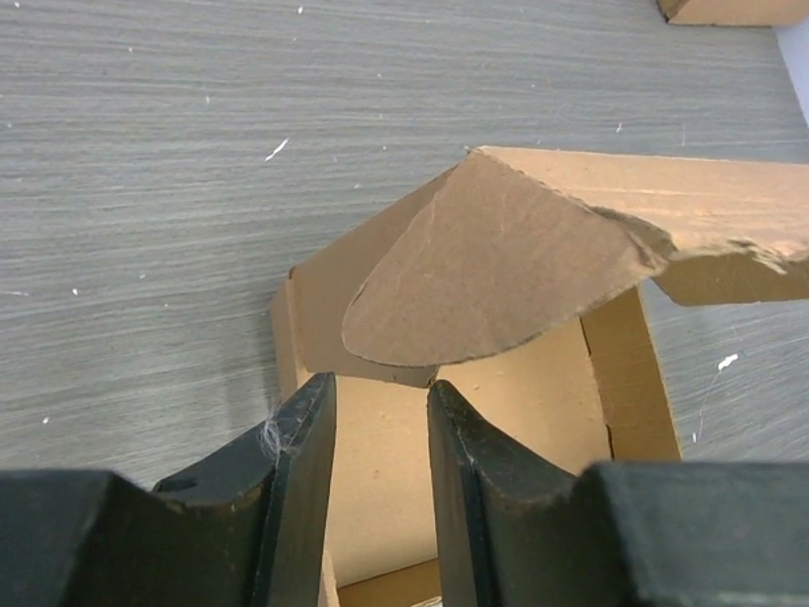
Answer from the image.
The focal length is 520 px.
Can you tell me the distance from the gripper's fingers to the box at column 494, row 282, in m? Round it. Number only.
0.05

